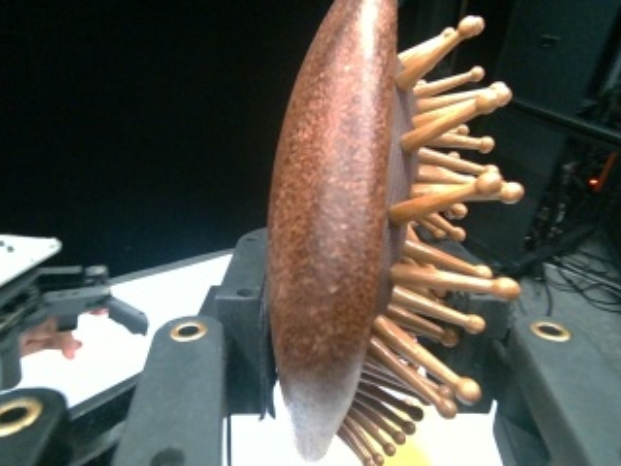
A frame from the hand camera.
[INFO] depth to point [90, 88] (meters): 0.56
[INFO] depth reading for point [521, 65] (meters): 1.34
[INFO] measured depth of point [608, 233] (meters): 1.73
